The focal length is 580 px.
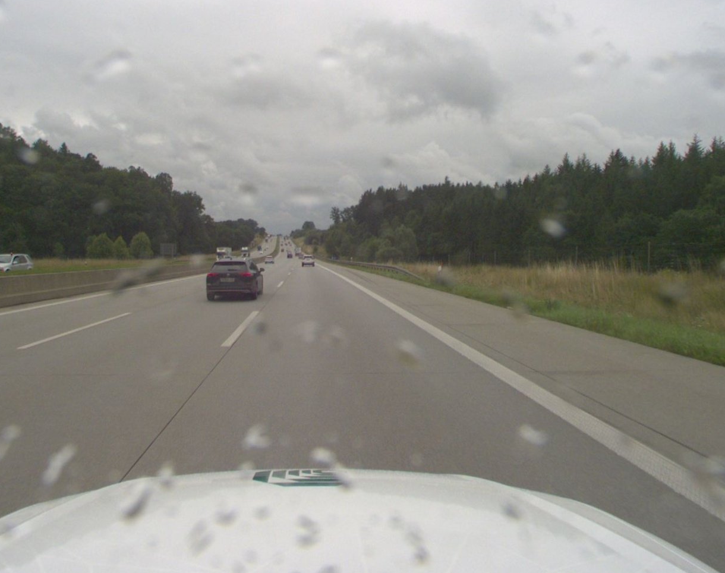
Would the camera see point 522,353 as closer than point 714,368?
No

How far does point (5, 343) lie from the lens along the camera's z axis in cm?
973

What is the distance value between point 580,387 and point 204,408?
163 inches

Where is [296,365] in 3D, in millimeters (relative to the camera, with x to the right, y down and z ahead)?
(-963, 1055, 7970)

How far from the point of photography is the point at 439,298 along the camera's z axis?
1966 centimetres

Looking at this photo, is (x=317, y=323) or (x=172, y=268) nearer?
(x=317, y=323)

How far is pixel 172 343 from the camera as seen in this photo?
9.94m

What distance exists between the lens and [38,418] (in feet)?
17.1

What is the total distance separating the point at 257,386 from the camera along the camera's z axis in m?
6.64

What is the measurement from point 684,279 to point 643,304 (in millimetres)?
2411

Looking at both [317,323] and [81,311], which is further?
[81,311]

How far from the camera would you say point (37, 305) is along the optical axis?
17.8 meters

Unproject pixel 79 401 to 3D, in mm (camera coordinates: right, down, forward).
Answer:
(-3031, 1207, 5878)

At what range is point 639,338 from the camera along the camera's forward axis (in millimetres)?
10429

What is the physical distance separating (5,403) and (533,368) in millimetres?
6328

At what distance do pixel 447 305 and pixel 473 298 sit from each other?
267 centimetres

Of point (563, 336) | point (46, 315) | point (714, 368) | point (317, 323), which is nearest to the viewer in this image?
point (714, 368)

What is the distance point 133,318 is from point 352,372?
8393 mm

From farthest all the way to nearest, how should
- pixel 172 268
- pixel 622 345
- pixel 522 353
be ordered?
1. pixel 172 268
2. pixel 622 345
3. pixel 522 353

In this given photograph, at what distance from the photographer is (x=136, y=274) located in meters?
32.1

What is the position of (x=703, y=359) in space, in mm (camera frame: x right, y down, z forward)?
(4607, 961, 8679)

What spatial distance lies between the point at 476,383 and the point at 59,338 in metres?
7.94

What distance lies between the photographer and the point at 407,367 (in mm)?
7909
